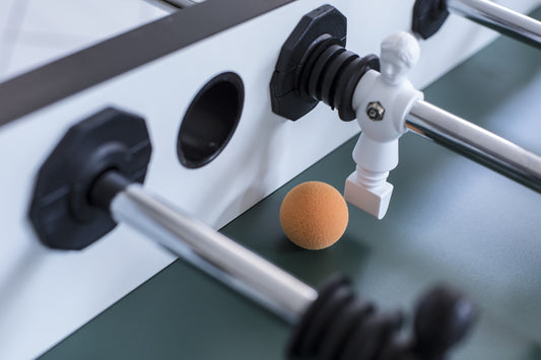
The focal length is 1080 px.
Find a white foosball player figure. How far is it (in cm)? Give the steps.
Location: (381, 123)
Opposite edges: (364, 210), (403, 31)
Size in the image = sqrt((403 - 364)^2 + (210 - 31)^2) = 183 px
Actual size ≈ 9.1 cm
Distance from the camera = focal length * actual size / size in the image = 1080 * 9.1 / 183 = 53.7 cm
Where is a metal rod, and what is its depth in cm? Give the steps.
Location: (213, 253)
Opposite edges: (116, 196), (307, 307)
Size in the image = sqrt((307 - 116)^2 + (307 - 196)^2) = 221 px
Actual size ≈ 9.1 cm
Distance from the camera = focal length * actual size / size in the image = 1080 * 9.1 / 221 = 44.5 cm
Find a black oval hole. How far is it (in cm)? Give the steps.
Location: (210, 120)
Opposite edges: (186, 166), (235, 74)
Size in the image = sqrt((235 - 186)^2 + (166 - 74)^2) = 104 px
Actual size ≈ 5.4 cm
Distance from the camera = focal length * actual size / size in the image = 1080 * 5.4 / 104 = 56.1 cm
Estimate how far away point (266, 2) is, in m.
0.537
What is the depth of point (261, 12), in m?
0.526
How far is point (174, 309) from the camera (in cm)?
52.9
